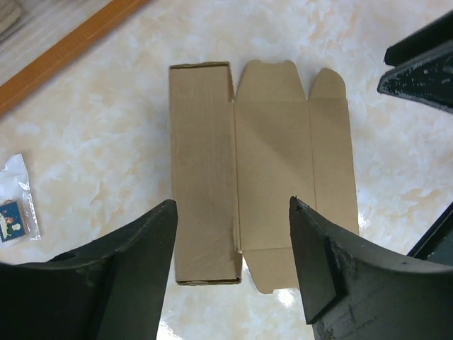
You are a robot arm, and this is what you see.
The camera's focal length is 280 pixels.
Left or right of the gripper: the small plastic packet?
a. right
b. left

b.

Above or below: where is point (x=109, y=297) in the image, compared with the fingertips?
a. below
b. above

a.

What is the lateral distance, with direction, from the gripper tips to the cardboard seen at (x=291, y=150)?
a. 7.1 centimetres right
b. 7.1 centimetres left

a.

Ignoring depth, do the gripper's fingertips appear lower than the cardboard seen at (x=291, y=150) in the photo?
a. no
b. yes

b.

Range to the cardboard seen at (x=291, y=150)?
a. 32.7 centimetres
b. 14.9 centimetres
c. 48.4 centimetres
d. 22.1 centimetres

a.

